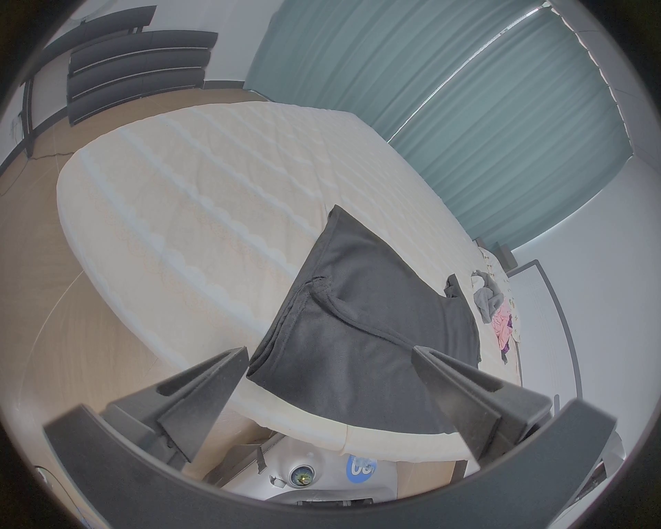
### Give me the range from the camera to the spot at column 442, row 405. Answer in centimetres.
~5.7 cm.

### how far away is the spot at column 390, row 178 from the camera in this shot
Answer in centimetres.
~62.1 cm.

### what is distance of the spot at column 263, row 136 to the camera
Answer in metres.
~0.318 m.

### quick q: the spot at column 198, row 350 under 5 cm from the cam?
No.

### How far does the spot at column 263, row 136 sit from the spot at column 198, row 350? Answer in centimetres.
~39.9 cm.

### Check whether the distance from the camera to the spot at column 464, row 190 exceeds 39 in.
Yes.

